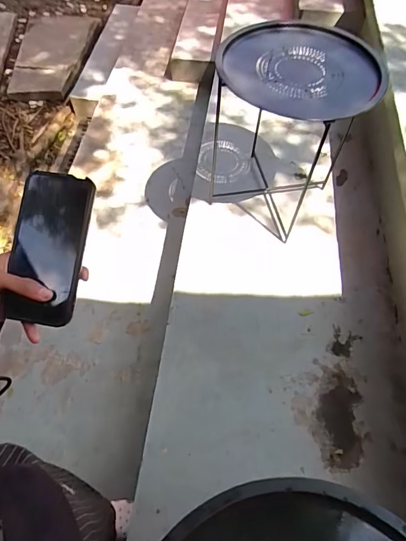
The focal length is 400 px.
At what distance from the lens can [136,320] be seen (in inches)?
60.94

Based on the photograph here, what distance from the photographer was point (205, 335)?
120.9 cm

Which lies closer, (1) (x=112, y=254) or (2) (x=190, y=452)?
(2) (x=190, y=452)

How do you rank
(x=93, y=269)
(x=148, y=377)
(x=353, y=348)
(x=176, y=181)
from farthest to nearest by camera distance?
(x=176, y=181) > (x=93, y=269) > (x=148, y=377) > (x=353, y=348)

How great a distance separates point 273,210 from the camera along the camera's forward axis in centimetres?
154.8

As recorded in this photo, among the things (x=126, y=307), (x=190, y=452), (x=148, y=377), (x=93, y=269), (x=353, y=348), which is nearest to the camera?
(x=190, y=452)

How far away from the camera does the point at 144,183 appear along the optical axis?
6.461ft

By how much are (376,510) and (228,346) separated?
2.298ft

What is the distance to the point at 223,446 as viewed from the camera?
1040 millimetres

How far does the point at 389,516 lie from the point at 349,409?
0.62 meters

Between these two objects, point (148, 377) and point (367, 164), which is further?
point (367, 164)

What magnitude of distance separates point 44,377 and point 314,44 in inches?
56.38

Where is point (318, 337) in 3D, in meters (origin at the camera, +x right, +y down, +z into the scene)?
(0.352, 0.207, 1.221)

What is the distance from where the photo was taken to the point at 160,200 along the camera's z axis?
1969 mm

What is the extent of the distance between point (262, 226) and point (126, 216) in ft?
2.24

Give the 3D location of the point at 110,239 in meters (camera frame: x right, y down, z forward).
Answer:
(-0.413, -0.140, 1.783)

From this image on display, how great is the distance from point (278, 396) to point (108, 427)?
60.7 cm

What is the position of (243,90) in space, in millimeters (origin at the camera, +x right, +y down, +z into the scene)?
(111, -494, 1091)

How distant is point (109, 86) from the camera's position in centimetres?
259.9

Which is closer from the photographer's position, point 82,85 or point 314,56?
point 314,56

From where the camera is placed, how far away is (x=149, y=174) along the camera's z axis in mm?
2023

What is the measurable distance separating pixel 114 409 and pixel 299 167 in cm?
120.7

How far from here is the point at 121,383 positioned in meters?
1.40
